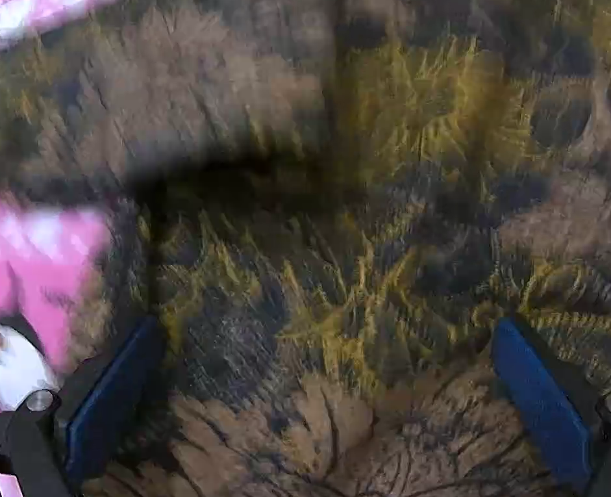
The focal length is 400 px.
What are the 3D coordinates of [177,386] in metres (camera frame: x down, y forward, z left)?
(0.040, 0.107, 0.037)

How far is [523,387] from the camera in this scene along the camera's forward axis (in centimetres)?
8.7

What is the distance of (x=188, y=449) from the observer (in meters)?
0.10

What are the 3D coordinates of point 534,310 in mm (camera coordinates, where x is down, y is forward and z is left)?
(21, 109, -71)

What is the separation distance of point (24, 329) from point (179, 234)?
0.226 ft

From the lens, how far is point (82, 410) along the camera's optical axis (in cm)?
6.9

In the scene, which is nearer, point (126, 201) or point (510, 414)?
point (510, 414)

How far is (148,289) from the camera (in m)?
0.12

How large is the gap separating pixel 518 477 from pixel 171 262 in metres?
0.12

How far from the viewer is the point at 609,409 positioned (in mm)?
61

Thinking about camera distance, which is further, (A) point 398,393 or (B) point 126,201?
(B) point 126,201

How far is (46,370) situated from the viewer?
0.11 metres

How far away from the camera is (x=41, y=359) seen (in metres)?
0.11

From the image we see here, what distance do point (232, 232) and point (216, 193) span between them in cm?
1.5

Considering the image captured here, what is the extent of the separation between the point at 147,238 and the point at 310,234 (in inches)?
2.05

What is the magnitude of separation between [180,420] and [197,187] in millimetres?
72

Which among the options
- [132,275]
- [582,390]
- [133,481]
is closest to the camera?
[582,390]

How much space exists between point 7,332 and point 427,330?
0.14 metres

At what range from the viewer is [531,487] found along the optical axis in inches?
3.22

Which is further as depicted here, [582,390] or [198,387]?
[198,387]

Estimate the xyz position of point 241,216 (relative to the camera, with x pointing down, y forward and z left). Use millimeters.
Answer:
(-10, 121, 20)

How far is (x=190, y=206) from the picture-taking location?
12.4 cm

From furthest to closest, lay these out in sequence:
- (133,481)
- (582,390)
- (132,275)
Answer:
1. (132,275)
2. (133,481)
3. (582,390)
